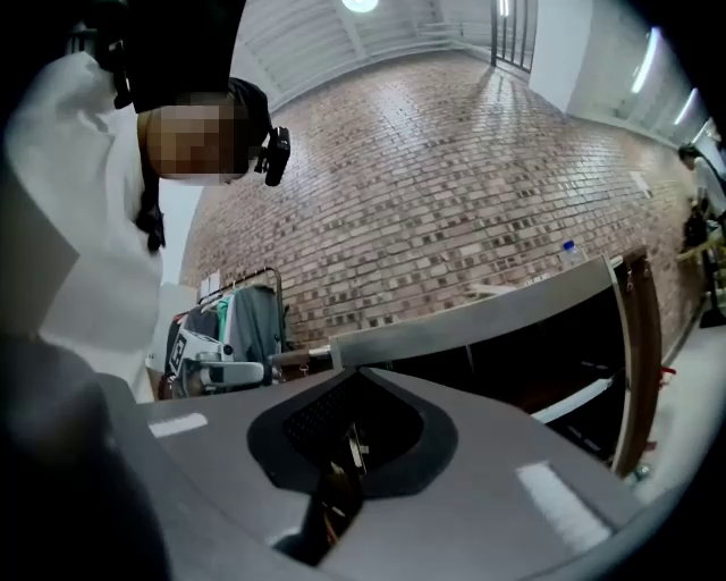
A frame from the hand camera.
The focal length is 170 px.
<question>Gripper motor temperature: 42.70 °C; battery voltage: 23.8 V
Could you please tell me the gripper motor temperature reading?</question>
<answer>The gripper motor temperature is 42.70 °C.</answer>
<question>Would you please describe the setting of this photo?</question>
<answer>It is an indoor room with bright ceiling lights and a large patterned brick wall.</answer>
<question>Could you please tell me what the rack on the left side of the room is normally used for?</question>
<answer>It is normally used for hanging clothes.</answer>
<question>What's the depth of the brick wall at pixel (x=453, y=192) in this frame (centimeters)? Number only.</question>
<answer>83.5</answer>
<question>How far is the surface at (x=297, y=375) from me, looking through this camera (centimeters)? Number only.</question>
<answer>44.2</answer>
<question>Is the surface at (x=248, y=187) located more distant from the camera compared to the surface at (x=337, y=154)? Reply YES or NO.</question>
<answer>YES</answer>
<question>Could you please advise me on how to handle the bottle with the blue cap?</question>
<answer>Grip it gently around its body and keep it upright so that it doesn't tip or spill.</answer>
